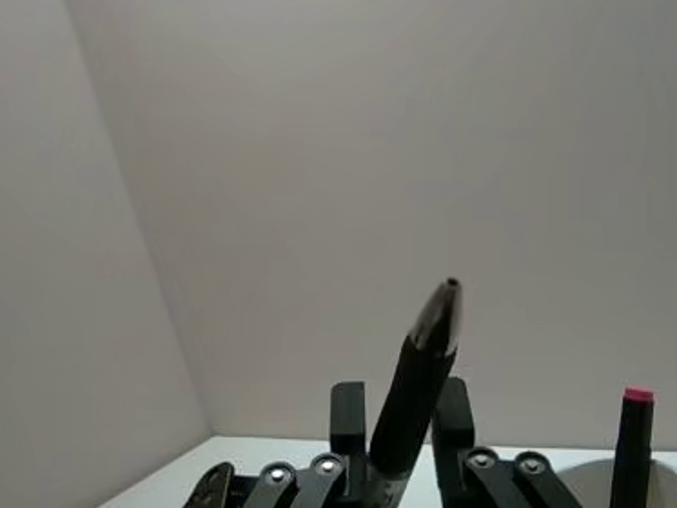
1. Am I right that pixel 265,19 is closer to the camera than pixel 160,273, or not?
Yep.
2. Am I right that pixel 592,133 is closer to the camera than pixel 282,95, or not?
Yep.
3. Am I right that pixel 175,89 is closer to the camera than pixel 567,253, or not?
Nope.
4. Pixel 131,147 closer than 20 inches to the lens?
Nope.
